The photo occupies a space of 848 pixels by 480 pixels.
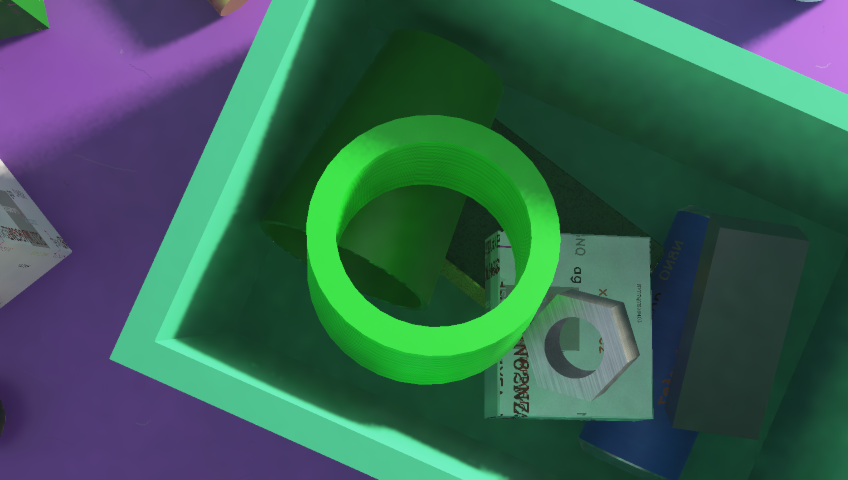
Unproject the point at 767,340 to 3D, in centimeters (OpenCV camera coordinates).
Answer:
(15.7, 4.6, 65.1)

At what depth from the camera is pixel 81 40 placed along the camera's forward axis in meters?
0.750

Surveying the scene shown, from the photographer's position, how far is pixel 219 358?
567 mm

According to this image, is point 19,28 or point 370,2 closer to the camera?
point 370,2

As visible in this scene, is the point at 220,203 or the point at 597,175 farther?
the point at 597,175

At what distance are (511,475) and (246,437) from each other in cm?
17.5

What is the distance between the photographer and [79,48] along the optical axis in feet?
2.459

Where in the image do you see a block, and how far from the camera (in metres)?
[735, 326], 0.649 metres

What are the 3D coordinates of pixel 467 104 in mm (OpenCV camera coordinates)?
(19, -60, 629)

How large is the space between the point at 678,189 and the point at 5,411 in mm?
369

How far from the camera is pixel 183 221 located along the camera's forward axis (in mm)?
525

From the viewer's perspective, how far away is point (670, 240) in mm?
708

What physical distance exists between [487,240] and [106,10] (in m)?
0.250

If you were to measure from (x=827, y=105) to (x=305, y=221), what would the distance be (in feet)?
0.713

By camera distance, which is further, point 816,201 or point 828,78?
point 828,78

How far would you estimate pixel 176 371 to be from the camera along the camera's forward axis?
20.57 inches

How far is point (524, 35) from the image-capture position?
1.993 ft

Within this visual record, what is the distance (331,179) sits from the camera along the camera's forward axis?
55.3 centimetres
